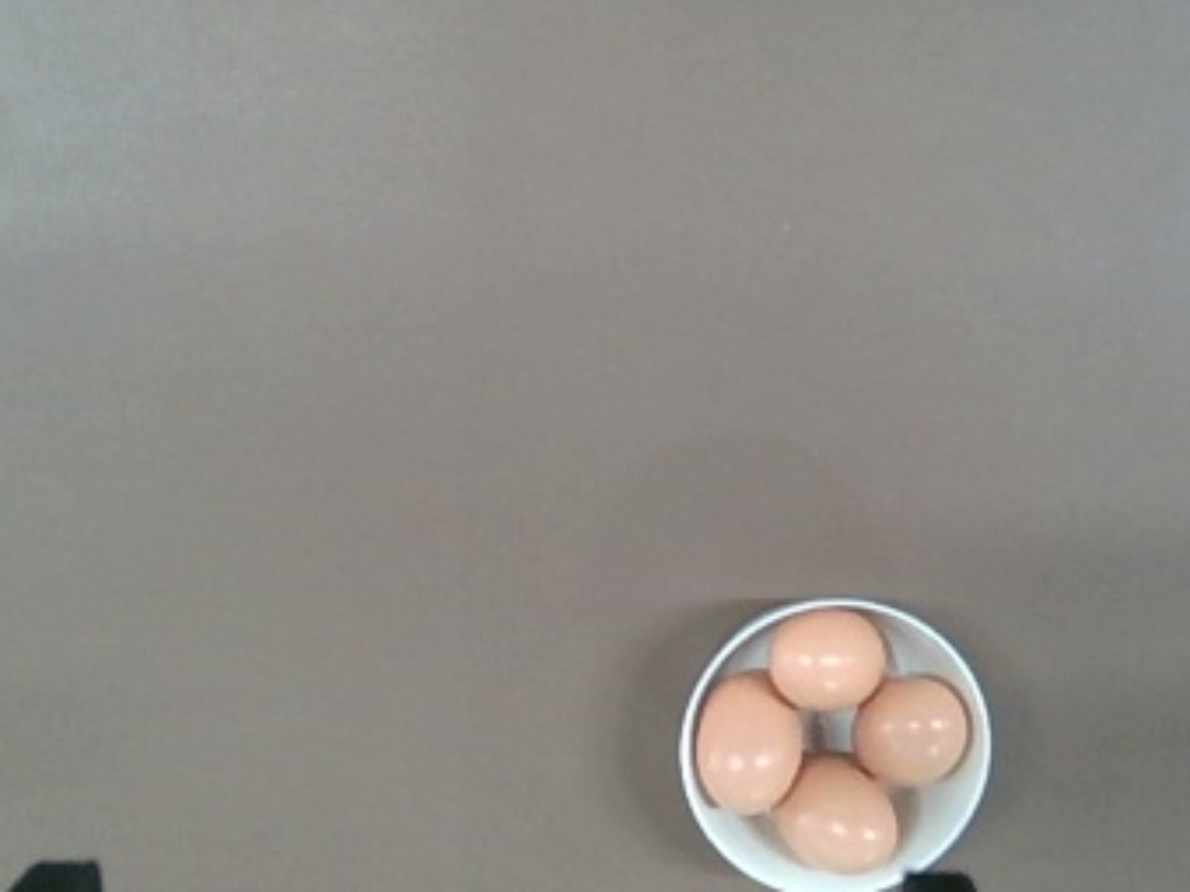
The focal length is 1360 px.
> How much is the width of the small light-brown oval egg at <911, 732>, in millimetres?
44 mm
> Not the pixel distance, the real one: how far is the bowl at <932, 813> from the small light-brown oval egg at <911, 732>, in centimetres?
4 cm
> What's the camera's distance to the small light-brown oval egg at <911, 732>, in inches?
20 in
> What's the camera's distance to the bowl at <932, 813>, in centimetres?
53 cm
